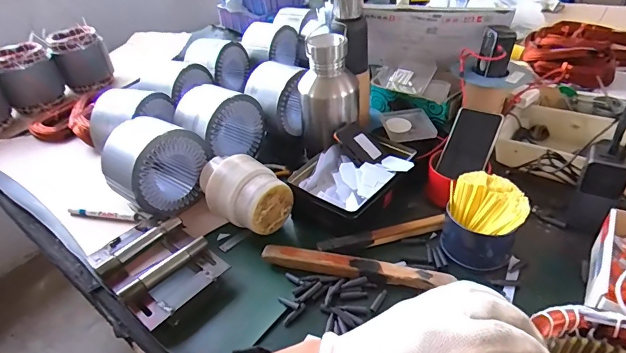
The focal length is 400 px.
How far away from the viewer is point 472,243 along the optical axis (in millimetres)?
571

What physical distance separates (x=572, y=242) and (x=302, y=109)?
0.527m

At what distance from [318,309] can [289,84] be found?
1.549 feet

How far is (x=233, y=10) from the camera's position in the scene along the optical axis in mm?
1588

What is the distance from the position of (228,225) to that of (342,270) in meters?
0.231

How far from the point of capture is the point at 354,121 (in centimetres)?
80.5

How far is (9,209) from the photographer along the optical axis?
0.848 m

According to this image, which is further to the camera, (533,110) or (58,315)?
(58,315)

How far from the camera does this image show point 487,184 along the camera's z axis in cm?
58.1

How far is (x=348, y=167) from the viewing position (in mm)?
724

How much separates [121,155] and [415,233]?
0.514m

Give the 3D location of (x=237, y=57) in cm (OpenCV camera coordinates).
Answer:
(-20.4, -32.2, 108.5)

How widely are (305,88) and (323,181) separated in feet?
0.663

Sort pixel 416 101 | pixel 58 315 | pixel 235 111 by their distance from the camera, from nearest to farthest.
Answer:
pixel 235 111 < pixel 416 101 < pixel 58 315

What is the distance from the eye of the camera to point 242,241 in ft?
2.201

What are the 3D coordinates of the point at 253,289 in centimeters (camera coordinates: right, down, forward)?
(-8.9, 16.9, 59.8)

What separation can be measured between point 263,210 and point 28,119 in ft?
3.002

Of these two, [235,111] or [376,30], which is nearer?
[235,111]

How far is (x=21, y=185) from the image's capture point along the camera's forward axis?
868 mm

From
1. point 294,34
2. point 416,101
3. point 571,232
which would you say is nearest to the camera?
point 571,232

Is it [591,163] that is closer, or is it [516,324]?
[516,324]

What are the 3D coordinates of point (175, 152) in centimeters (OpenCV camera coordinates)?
(-23.9, -4.1, 69.4)

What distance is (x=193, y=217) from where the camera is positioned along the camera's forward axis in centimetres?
73.0
